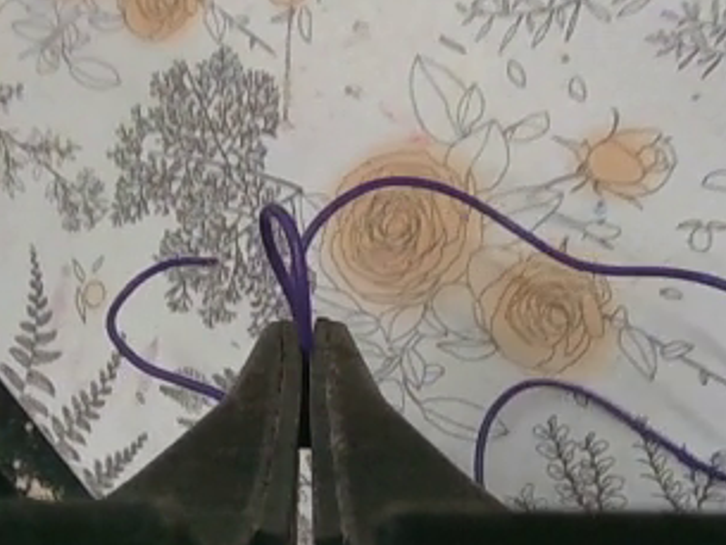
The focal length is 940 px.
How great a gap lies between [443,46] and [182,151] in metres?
0.078

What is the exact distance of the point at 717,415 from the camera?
0.658ft

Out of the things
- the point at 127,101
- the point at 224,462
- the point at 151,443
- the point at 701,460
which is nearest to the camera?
the point at 224,462

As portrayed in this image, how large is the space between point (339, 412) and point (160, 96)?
0.183 metres

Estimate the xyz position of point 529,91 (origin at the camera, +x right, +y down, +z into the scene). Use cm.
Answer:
(4.0, -4.4, 22.7)

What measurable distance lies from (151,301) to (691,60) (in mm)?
150

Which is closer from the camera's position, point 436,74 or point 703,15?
point 703,15

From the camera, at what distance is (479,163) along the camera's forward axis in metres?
0.228

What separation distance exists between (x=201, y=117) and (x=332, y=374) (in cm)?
15.8

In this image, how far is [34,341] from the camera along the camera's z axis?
265mm

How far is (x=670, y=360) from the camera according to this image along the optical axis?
20.6cm

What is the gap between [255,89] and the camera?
0.254 m

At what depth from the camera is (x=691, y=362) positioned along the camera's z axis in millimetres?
204

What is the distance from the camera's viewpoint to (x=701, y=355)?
0.204m

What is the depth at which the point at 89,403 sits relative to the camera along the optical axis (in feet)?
0.837

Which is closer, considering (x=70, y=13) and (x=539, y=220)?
(x=539, y=220)

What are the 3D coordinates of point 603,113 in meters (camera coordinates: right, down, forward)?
(0.056, -0.037, 0.220)

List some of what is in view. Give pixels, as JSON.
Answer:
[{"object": "thin purple wire", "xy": [648, 272]}]
